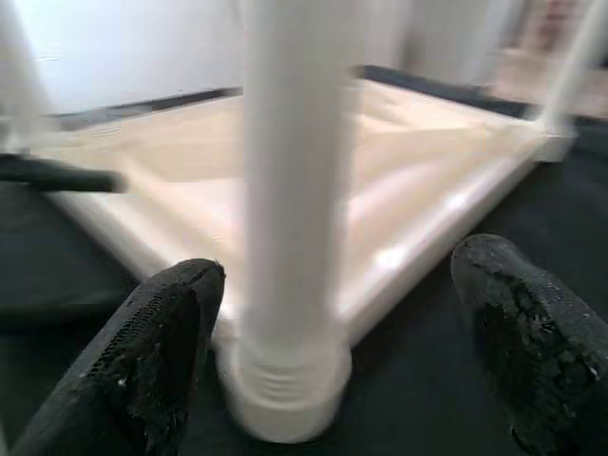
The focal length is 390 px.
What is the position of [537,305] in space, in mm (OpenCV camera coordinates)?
(40, 14, 66)

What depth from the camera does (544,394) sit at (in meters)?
0.065

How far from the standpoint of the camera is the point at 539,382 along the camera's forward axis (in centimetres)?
6.5

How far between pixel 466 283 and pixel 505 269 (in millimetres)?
15

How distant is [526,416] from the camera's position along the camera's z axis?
0.069 metres

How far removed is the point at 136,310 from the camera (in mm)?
71

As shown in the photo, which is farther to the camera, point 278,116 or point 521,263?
point 278,116

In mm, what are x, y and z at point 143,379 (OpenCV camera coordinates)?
(-26, 25, 62)

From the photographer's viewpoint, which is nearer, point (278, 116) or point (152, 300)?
point (152, 300)

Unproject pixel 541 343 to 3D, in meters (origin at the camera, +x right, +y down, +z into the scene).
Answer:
(0.040, 0.020, 0.065)

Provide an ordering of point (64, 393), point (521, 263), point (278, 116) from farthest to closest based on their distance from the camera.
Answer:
point (278, 116), point (521, 263), point (64, 393)

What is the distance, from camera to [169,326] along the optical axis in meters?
0.069

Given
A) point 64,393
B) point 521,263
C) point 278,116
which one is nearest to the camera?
point 64,393

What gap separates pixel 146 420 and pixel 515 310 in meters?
0.067

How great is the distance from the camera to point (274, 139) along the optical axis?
117 millimetres

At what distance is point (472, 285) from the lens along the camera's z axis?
0.087m

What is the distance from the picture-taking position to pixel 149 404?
0.209 ft

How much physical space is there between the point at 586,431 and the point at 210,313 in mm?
73

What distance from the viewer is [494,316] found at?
7.7cm
